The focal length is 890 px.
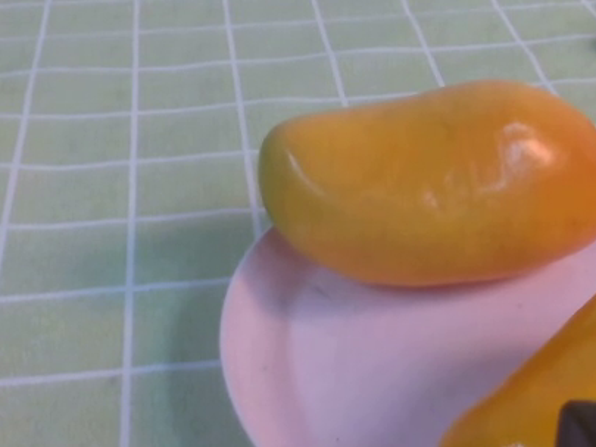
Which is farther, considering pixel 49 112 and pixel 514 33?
pixel 514 33

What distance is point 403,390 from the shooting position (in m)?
0.272

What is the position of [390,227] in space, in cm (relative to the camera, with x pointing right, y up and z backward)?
(2.8, -0.1, -27.0)

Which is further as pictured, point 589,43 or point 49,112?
point 589,43

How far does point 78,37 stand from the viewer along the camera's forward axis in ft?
1.524

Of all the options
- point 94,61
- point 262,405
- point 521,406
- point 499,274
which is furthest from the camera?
point 94,61

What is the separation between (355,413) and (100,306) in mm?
99

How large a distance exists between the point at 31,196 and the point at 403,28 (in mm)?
213

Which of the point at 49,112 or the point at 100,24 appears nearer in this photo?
the point at 49,112

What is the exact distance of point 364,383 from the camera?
0.902ft

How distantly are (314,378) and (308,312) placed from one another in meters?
0.030

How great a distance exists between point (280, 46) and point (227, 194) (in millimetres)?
125

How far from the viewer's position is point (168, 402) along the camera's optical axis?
0.893 feet

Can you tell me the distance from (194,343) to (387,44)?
219 millimetres

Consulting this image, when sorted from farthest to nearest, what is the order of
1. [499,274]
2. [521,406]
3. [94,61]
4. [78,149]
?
1. [94,61]
2. [78,149]
3. [499,274]
4. [521,406]

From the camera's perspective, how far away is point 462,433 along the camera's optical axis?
0.706 ft

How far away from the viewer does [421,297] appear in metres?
0.304

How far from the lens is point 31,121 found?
402 millimetres

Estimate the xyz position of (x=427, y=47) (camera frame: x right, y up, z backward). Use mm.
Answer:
(64, 87, -448)

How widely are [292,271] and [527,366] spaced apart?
0.104 metres

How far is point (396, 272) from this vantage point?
28.2cm

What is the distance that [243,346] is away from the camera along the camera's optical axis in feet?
0.895

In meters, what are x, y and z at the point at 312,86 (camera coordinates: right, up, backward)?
(0.007, 0.064, -0.422)
